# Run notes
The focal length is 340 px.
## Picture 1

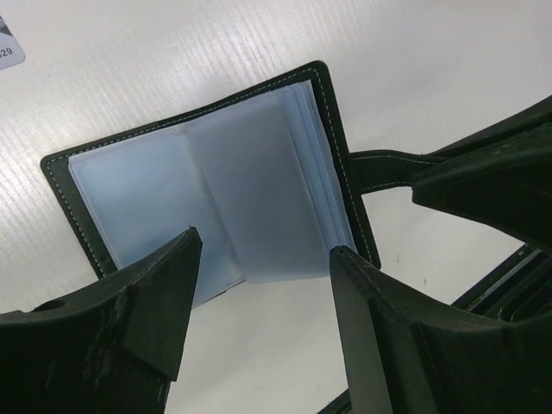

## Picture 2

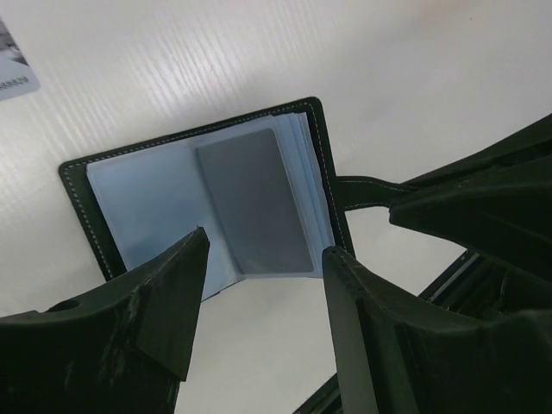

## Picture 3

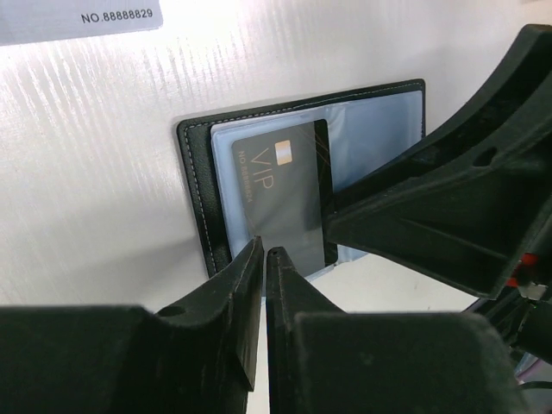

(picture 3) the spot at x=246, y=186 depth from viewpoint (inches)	6.3
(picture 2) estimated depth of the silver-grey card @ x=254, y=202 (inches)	7.4
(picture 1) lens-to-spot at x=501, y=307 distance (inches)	11.9
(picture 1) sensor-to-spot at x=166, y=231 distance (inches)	7.0
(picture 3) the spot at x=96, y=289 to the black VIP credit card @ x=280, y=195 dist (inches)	3.7
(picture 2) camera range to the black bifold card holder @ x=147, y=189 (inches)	7.2
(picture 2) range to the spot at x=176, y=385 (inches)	4.2
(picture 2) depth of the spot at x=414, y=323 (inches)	2.4
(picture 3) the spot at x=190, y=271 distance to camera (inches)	6.5
